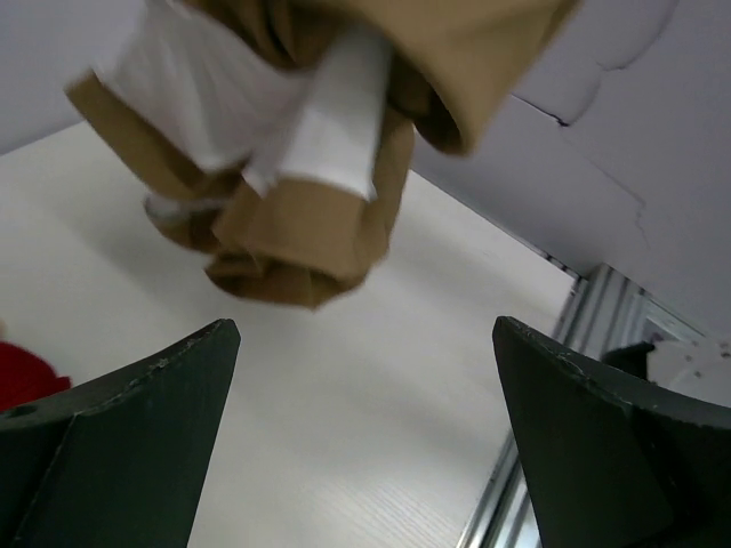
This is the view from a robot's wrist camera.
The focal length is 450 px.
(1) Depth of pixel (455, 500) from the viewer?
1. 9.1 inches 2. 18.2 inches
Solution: 2
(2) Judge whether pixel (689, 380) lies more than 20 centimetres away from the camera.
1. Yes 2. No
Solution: 1
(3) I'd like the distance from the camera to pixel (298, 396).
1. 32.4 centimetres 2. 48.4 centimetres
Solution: 2
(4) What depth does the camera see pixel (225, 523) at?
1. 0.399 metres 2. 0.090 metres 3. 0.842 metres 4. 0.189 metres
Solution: 1
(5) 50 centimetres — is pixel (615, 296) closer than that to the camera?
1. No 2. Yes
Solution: 1
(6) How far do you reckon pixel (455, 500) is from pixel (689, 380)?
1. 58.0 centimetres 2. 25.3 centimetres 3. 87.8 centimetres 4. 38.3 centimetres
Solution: 2
